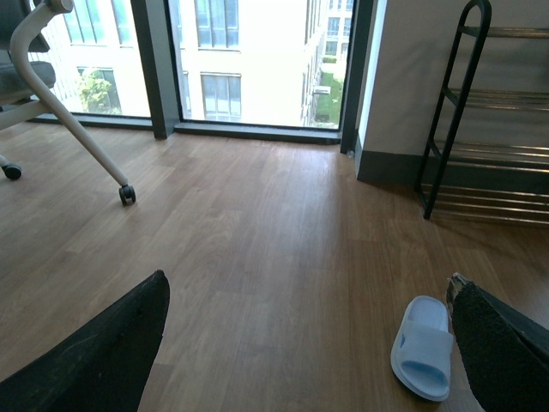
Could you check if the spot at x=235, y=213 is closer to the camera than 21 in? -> no
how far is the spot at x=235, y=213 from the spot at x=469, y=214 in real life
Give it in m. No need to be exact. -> About 0.70 m, straight-line.
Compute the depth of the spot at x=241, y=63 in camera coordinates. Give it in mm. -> Around 1584 mm.
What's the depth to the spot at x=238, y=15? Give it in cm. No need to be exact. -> 148 cm from the camera.
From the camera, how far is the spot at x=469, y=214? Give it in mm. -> Estimated at 1015 mm.
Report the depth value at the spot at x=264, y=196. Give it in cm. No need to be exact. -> Roughly 110 cm.
